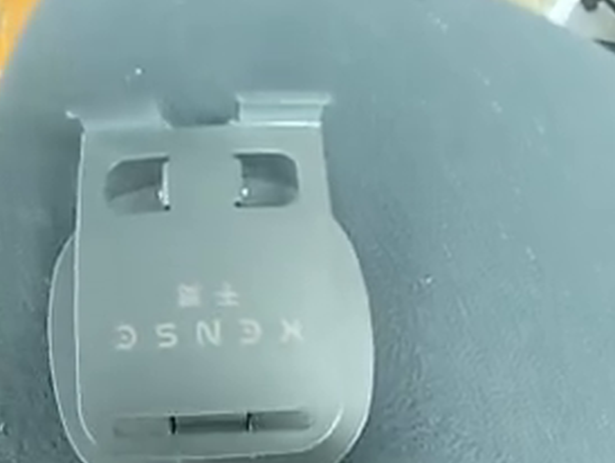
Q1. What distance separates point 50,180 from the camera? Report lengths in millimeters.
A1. 124 mm

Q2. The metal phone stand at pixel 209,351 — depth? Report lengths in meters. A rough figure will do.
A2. 0.10 m

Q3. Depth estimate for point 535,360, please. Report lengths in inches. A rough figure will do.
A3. 5 in

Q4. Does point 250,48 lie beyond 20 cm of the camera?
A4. no

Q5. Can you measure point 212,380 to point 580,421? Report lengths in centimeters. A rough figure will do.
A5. 12 cm

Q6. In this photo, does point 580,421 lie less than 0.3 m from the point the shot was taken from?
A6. yes

